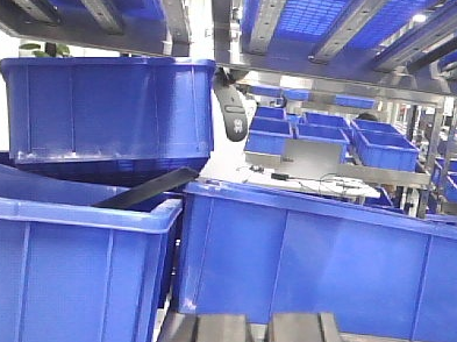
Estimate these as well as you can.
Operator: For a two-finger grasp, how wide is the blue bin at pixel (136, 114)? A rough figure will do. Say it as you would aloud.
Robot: twenty centimetres
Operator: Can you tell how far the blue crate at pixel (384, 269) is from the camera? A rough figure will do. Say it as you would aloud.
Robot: seventy-six centimetres
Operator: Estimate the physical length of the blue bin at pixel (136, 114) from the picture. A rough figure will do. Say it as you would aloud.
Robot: thirty-three centimetres
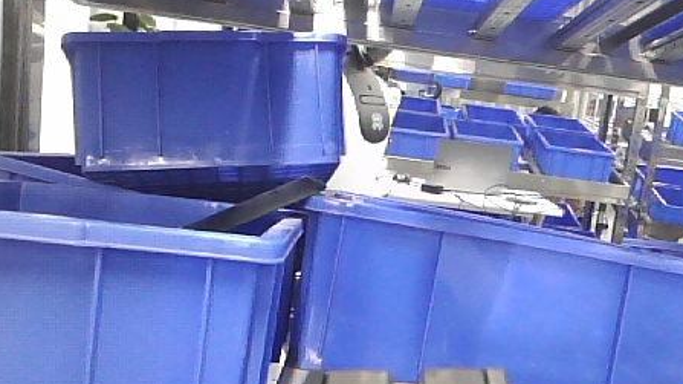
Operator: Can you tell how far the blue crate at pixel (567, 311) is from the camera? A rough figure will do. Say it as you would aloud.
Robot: seventy-six centimetres
